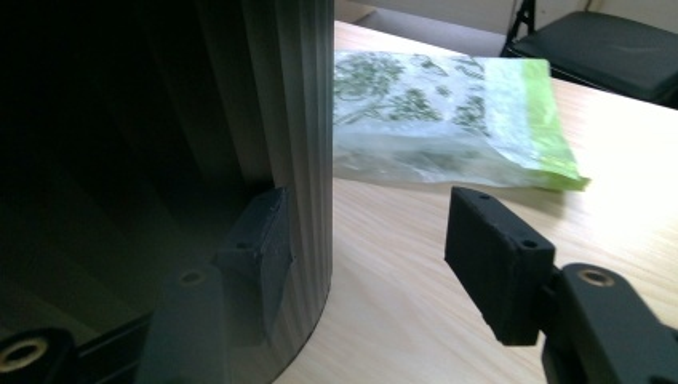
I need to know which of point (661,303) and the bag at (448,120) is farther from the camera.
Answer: bag at (448,120)
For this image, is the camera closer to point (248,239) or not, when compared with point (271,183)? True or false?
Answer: True.
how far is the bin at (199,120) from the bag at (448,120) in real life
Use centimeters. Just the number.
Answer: 30.9
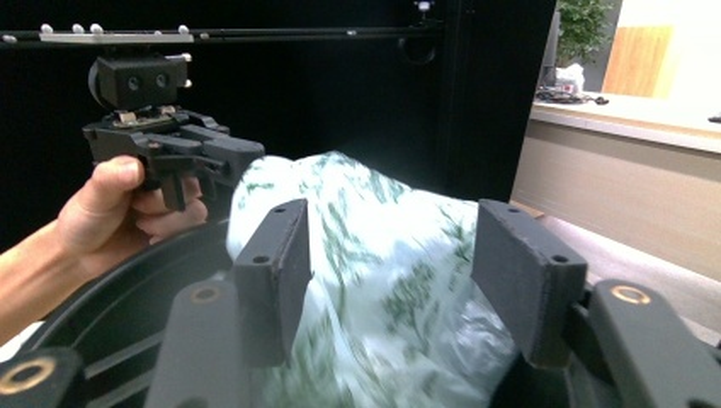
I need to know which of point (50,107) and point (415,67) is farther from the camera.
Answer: point (415,67)
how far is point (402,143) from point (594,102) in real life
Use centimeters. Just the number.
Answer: 89.7
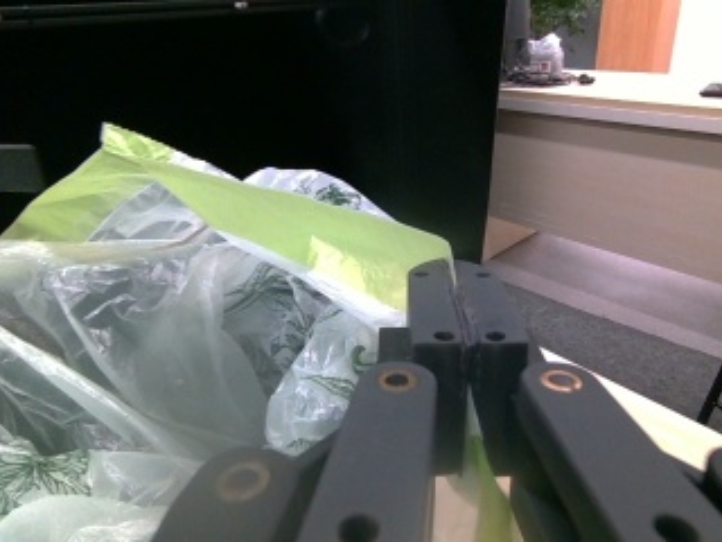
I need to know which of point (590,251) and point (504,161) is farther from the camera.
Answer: point (590,251)
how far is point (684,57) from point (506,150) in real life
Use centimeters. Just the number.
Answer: 277.2
